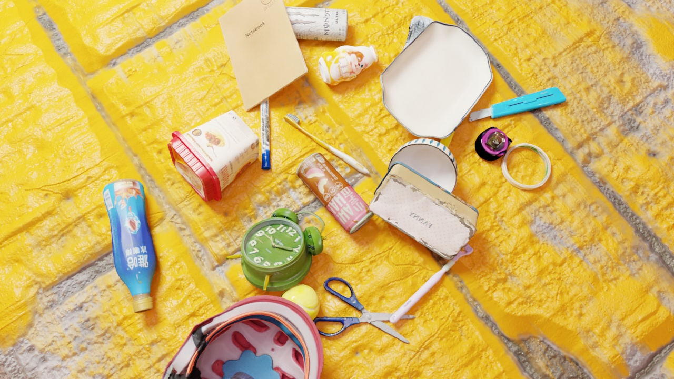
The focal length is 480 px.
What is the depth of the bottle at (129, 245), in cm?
79.6
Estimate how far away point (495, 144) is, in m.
0.851
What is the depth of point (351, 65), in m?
0.867
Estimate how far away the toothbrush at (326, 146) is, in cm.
87.9
